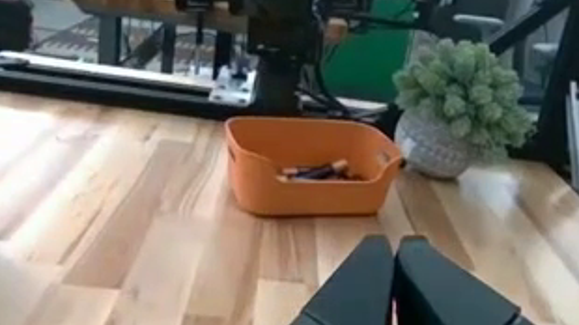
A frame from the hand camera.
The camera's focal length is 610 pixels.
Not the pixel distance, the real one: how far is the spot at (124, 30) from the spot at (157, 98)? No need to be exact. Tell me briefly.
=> I'd say 117 cm.
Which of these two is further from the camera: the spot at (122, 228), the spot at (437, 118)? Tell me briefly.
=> Farther: the spot at (437, 118)
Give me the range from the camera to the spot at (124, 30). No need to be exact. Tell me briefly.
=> I'd say 184 cm.
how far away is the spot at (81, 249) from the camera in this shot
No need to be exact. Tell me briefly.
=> It's about 45 cm away.
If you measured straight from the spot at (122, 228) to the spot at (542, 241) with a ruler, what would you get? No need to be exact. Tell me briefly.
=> roughly 37 cm
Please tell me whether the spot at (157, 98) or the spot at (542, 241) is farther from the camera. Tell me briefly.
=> I'd go with the spot at (157, 98).
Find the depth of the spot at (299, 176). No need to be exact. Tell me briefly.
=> The depth is 59 cm.
